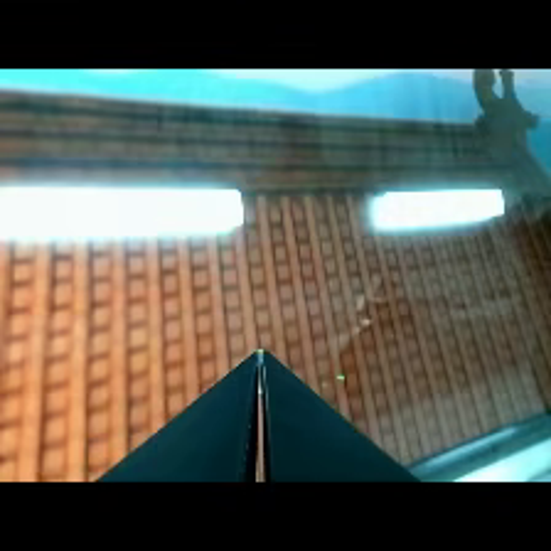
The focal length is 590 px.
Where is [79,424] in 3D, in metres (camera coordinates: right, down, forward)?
(-0.127, 0.100, 0.425)

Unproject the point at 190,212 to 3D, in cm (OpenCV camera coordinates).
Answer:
(-5.4, -5.9, 48.5)

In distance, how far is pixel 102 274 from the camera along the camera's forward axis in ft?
1.450

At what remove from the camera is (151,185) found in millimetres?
468

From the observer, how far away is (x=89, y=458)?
428mm

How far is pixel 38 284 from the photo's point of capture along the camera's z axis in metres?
0.417

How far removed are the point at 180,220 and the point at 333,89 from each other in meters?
0.218

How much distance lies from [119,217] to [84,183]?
36 millimetres

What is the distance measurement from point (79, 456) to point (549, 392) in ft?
1.916

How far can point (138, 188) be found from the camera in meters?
0.462

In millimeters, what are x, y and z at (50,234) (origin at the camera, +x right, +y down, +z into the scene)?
(-148, -36, 424)

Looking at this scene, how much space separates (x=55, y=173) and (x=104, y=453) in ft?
0.683

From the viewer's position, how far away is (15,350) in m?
0.406

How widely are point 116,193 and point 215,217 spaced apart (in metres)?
0.086

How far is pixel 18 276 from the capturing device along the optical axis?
1.346 ft

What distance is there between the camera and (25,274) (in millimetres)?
413

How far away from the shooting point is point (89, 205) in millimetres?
441
